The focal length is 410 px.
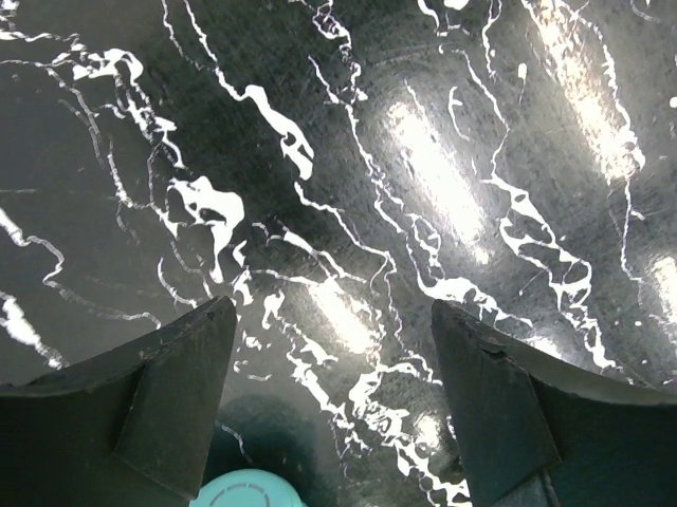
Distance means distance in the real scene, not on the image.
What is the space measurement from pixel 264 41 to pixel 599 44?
0.558 ft

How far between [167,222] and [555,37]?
8.67 inches

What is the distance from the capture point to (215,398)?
0.126 meters

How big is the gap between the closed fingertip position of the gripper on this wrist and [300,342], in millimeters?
99

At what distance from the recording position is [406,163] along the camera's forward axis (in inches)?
8.57

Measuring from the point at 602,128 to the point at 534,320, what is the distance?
11.6 centimetres

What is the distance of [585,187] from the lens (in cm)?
23.1

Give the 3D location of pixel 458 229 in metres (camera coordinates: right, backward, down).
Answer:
(0.066, -0.231, -0.015)

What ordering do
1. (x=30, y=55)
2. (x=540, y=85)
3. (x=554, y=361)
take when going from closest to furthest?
(x=554, y=361) < (x=30, y=55) < (x=540, y=85)

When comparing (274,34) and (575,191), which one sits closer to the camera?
(274,34)

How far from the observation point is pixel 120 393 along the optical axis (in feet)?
0.229

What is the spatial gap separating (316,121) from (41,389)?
0.565ft

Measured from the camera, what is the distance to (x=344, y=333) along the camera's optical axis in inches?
9.51

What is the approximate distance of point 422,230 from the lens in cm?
22.9

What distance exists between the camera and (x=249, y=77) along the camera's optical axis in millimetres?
199

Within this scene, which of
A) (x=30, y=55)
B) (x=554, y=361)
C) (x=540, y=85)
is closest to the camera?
(x=554, y=361)

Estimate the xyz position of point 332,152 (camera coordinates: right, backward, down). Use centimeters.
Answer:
(-0.4, -21.2, -5.4)

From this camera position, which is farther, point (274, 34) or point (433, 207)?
point (433, 207)

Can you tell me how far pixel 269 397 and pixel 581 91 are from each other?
24.5 cm

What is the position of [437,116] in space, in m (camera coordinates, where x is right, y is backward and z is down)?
(0.050, -0.212, -0.073)

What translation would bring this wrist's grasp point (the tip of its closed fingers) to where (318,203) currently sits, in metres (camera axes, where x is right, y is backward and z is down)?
(-0.009, -0.070, -0.048)

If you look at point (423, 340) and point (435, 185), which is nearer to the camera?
point (435, 185)

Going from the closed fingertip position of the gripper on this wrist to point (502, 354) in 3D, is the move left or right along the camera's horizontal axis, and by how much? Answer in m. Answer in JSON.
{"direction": "right", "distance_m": 0.040}

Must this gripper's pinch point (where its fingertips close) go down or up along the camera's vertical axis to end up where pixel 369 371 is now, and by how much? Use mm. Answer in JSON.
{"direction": "down", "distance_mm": 50}

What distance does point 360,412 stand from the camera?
25.8cm

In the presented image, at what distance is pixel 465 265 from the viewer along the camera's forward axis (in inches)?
9.33

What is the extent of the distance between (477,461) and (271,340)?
0.503ft
